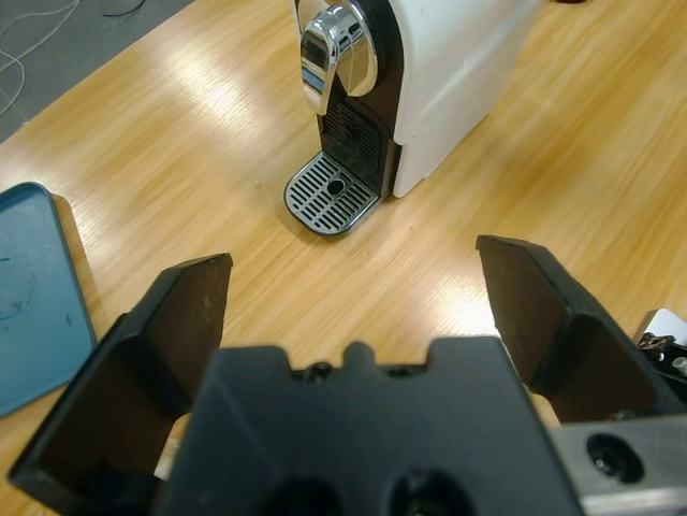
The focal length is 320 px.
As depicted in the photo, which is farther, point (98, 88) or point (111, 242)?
point (98, 88)

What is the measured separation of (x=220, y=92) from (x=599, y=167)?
18.25 inches

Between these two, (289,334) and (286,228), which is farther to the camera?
(286,228)

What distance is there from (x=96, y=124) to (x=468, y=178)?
452mm

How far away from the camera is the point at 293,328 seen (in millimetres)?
319

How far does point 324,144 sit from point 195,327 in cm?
27.9

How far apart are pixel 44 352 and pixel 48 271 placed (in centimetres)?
8.5

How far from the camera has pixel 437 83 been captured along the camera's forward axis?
0.218m

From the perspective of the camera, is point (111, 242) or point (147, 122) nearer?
point (111, 242)

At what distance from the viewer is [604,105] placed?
39.0 cm

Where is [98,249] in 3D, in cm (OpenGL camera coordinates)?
(-27.2, 3.1, -34.1)

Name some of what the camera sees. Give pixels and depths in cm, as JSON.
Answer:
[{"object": "machine", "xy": [429, 74], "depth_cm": 20.3}]

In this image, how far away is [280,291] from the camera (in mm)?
329

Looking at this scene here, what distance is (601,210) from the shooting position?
0.352m

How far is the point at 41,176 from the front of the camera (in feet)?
1.195

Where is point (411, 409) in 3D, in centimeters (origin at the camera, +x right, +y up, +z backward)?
(0.9, -2.0, -4.8)

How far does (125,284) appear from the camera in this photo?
0.331 metres

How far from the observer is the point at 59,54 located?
1.377 metres
